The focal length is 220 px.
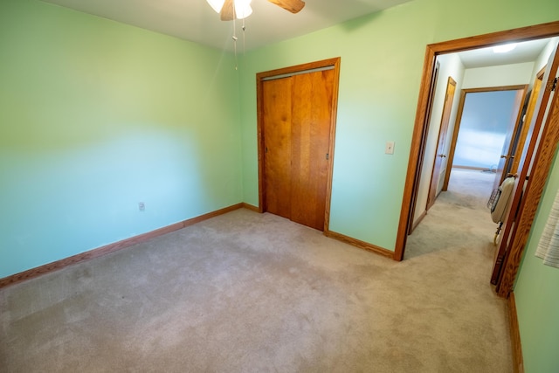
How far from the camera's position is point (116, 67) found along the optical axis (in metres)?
2.18

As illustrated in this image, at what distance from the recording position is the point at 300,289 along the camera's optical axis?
73.5 inches

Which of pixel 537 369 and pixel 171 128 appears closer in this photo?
pixel 537 369

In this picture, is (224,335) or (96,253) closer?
(224,335)

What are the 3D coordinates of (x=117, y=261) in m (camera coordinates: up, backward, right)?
(-0.76, -2.25, -1.64)

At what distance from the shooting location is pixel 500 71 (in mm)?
3955

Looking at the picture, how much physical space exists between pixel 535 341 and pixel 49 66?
3.72 metres

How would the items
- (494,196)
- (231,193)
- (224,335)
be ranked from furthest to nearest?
(231,193) → (494,196) → (224,335)

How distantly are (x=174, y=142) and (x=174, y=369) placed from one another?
2.27 meters

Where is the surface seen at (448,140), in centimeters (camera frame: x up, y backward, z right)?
(87, -418, 318)

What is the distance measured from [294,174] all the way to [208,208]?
1.37 meters

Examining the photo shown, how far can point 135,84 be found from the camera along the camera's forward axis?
2322 mm

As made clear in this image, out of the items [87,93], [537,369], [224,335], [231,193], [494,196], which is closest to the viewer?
[537,369]

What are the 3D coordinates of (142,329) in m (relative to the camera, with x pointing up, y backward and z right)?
(-0.97, -1.50, -0.92)

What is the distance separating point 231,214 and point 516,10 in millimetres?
3440

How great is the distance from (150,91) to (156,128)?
1.31ft

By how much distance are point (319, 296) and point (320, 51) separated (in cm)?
239

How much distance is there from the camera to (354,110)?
226 cm

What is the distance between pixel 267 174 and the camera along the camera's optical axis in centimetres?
338

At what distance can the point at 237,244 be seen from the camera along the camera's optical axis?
258cm

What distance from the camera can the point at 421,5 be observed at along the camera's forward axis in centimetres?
175

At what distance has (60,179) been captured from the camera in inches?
80.1
